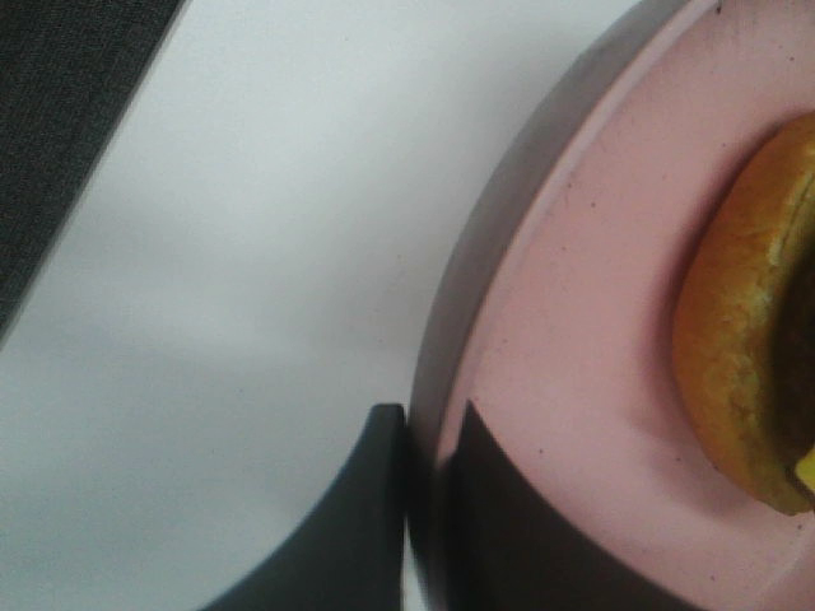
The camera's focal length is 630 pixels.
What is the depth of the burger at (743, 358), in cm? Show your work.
True size: about 6.8 cm
Edges: (743, 167), (743, 489)
Size in the image = 489 - 167 = 322 px
Distance from the camera = focal length * true size / size in the image = 630 * 6.8 / 322 = 13.3 cm
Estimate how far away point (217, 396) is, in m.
0.193
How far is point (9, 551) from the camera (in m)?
0.180
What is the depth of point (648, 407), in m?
0.140
